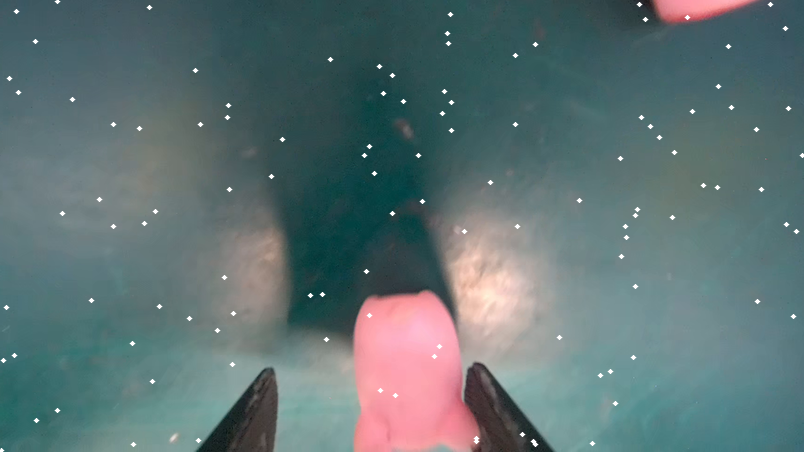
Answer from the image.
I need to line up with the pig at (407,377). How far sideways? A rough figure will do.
Right: 1 centimeter

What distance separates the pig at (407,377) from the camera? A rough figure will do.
About 9 centimeters

